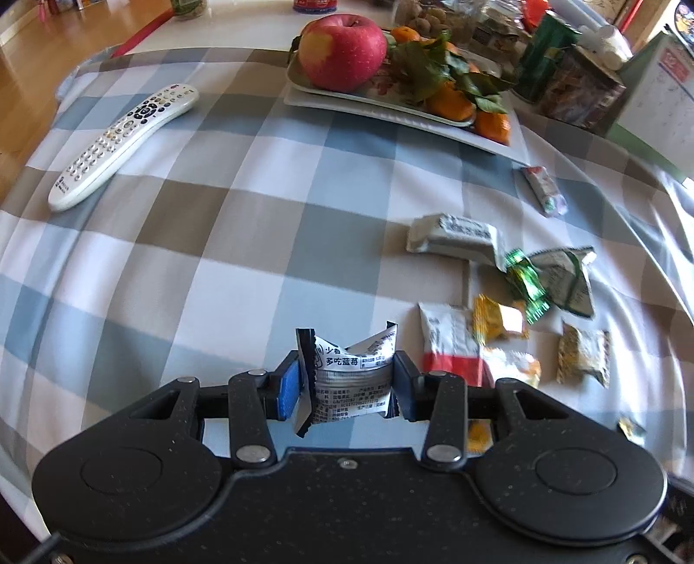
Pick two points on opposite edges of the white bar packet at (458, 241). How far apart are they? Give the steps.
Real size ≈ 3.1 cm
Edge pixels: (455, 257), (463, 216)
Size in the image = √((463 − 455)² + (257 − 216)²) = 42 px
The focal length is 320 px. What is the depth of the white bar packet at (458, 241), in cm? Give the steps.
Depth = focal length × real size ÷ size in the image = 320 × 3.1 ÷ 42 = 23.6 cm
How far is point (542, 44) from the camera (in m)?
0.271
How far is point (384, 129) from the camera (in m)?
0.281
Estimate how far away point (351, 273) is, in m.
0.223
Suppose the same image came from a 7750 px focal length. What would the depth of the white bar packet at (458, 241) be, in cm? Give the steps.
Depth = focal length × real size ÷ size in the image = 7750 × 3.1 ÷ 42 = 572.0 cm
